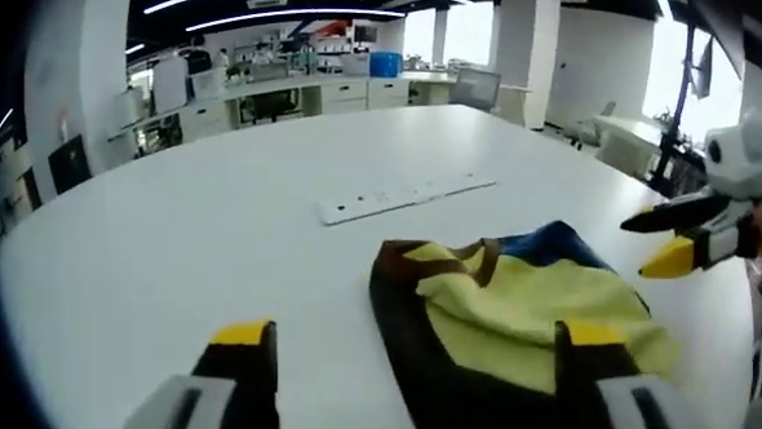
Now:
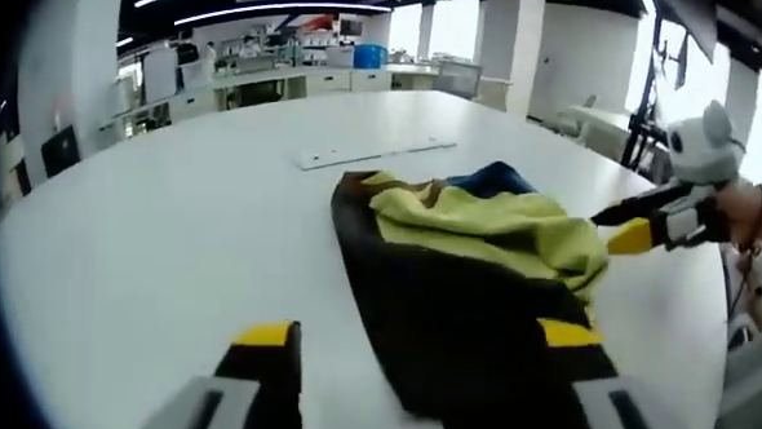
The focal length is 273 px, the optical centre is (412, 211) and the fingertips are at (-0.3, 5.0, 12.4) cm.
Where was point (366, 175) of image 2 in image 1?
[409, 246]
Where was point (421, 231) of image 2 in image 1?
[483, 333]
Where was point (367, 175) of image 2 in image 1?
[410, 246]
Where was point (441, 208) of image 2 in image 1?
[498, 288]
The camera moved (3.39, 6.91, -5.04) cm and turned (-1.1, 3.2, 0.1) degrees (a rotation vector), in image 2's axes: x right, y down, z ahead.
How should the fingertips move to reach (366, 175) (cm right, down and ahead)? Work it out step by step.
Match in image 1: (409, 246)
Lens distortion: small
With the camera's turn undone = (409, 246) rotated by (1.1, -3.2, -0.1) degrees = (394, 241)
Shift in y = 241 - 175 = 66 px
Pixels from centre = 241 - 211 = 30 px
Depth = (focal length * move down - pixels from centre * move ahead) / shift = (273 * 6.91 - 30 * (-5.04)) / 66 = (1886.43 - (-151.2)) / 66 = 2037.63 / 66 = 30.9 cm
Right of the camera: about -5.4 cm
Down from the camera: about -4.1 cm
Offset = (right, down, depth) - fingertips = (-5.4, -4.1, 30.9) - (-0.3, 5.0, 12.4) = (-5.1, -9.1, 18.5) cm
Between the fingers? no
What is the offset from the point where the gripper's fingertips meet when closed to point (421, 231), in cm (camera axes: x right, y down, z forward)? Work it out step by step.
Match in image 1: (483, 333)
Lens distortion: too large to triangulate
Depth: about 24.3 cm
Right of the camera = (x - centre x) * depth / focal length = (421 - 412) * 24.3 / 273 = 0.8 cm
Down from the camera = (y - centre y) * depth / focal length = (231 - 211) * 24.3 / 273 = 1.8 cm
Offset = (right, down, depth) - fingertips = (0.8, 1.8, 24.3) - (-0.3, 5.0, 12.4) = (1.1, -3.2, 11.9) cm
Between the fingers? no
